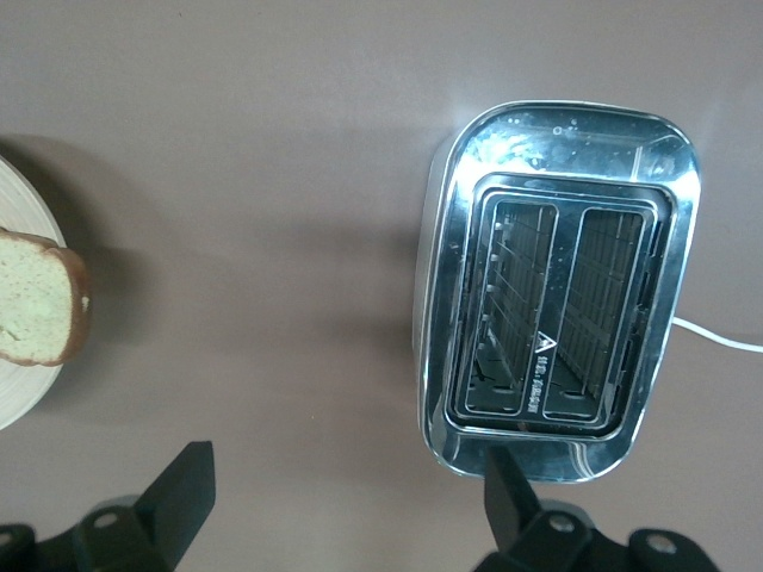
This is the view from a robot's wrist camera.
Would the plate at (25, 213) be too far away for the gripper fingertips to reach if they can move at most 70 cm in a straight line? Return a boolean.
False
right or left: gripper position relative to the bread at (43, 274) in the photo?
Right
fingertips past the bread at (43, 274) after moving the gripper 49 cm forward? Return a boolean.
True
